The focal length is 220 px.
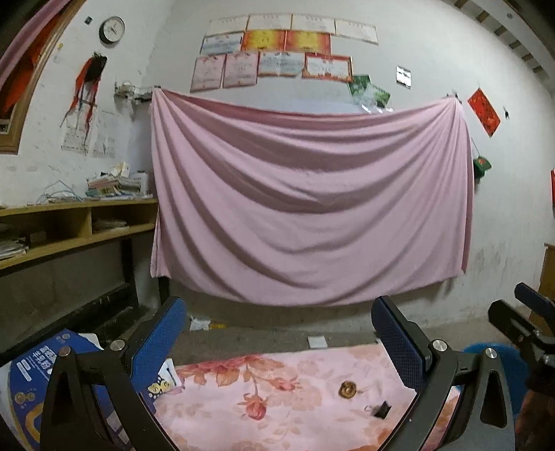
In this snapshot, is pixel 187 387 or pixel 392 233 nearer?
pixel 187 387

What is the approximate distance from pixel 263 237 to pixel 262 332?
552 mm

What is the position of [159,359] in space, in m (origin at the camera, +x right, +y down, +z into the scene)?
(-0.049, 0.055, 0.069)

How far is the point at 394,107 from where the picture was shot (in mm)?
979

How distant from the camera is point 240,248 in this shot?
3.256 ft

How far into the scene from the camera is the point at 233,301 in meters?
1.143

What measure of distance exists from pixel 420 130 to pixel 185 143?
1249 millimetres

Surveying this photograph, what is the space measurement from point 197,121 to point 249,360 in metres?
1.084

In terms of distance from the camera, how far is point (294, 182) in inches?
39.42

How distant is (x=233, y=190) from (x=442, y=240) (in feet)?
3.722

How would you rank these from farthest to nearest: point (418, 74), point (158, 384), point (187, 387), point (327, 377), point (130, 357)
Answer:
point (418, 74), point (327, 377), point (187, 387), point (158, 384), point (130, 357)

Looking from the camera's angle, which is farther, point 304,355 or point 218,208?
point 218,208

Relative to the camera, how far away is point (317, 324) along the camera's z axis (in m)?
1.135

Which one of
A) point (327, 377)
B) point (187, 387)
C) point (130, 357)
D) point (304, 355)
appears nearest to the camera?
point (130, 357)

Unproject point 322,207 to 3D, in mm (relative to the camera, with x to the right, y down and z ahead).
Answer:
(209, -84, 1014)

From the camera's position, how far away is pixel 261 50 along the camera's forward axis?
0.993 m

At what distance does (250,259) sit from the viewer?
999mm

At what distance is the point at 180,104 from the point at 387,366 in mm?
1322

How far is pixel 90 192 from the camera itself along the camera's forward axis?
2.540 ft

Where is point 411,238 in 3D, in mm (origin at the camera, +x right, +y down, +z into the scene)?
(682, 61, 968)

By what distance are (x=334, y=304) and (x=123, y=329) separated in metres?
1.186

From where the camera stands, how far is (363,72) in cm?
97.0

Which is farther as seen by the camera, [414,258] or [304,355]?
[414,258]
